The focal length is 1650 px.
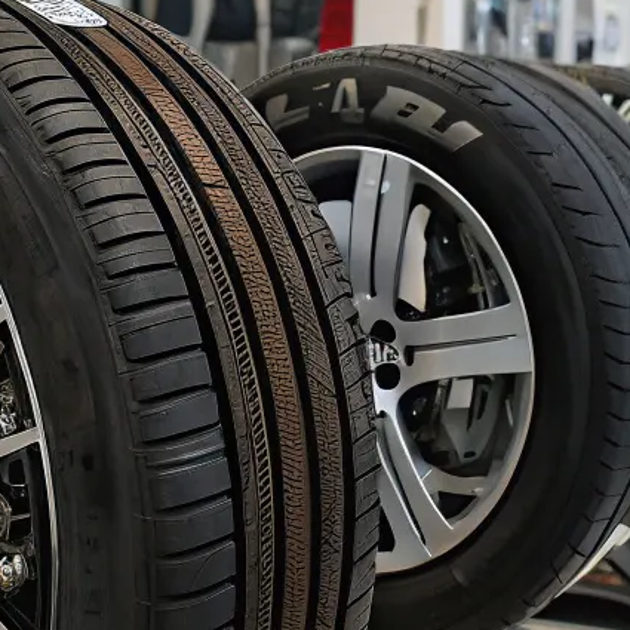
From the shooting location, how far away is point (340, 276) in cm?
169

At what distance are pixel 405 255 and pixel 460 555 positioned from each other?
0.52 m

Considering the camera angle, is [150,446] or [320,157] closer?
[150,446]

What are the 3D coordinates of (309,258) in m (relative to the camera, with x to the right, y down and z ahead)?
(-0.01, -0.06, 1.64)

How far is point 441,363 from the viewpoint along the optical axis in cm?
279

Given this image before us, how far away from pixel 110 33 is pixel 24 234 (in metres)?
0.29

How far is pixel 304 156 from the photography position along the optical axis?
288cm

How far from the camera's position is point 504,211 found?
2.64 metres

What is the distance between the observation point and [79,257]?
1.43 metres

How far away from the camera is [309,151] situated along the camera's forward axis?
287 cm

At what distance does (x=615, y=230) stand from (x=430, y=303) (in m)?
0.43

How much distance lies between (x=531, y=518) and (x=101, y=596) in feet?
4.30

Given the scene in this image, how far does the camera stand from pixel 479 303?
294 cm

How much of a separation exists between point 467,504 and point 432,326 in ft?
1.29

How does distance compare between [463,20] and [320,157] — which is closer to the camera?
[320,157]

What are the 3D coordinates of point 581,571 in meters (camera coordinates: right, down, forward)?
(0.44, 0.42, 2.69)

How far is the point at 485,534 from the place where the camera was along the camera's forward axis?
2.69 metres

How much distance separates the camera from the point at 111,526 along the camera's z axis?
1.43 m

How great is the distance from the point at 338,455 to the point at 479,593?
3.77ft

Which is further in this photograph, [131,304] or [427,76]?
[427,76]

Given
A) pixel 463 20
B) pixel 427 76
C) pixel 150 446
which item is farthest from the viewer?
pixel 463 20

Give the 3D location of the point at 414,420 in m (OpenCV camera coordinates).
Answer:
(0.18, 0.19, 2.94)

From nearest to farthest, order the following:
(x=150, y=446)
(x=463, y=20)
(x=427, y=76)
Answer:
1. (x=150, y=446)
2. (x=427, y=76)
3. (x=463, y=20)
